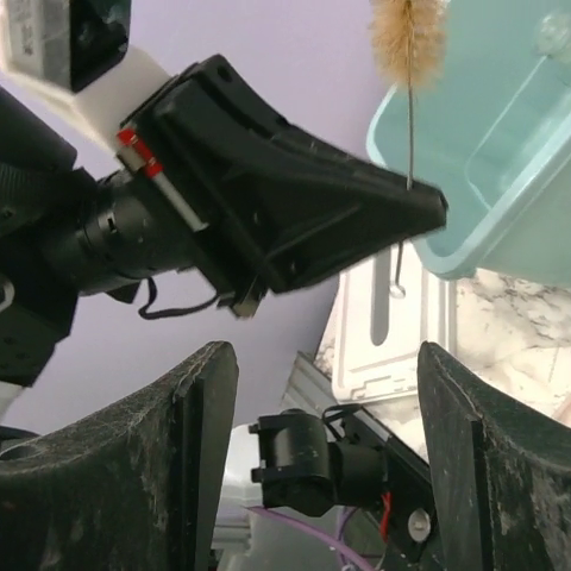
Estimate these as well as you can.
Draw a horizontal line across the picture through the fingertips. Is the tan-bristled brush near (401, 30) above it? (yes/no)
yes
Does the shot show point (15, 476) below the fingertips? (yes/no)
yes
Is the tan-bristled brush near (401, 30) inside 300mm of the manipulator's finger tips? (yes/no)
yes
